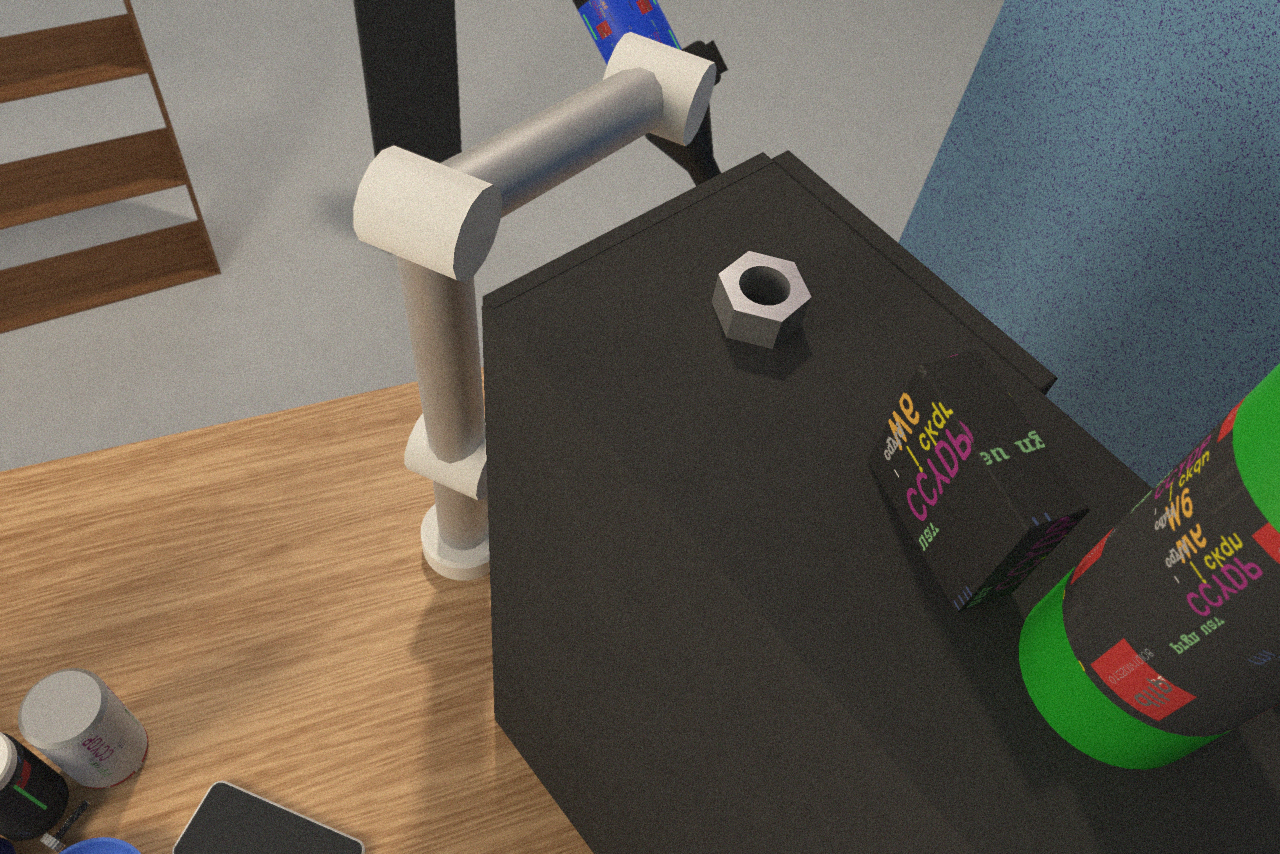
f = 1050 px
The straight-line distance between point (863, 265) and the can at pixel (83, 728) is 696 mm.
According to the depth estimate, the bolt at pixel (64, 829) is 875 mm from the camera.
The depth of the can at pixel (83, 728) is 817 mm.
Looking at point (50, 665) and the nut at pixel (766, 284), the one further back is point (50, 665).
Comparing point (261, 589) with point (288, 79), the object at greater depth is point (288, 79).
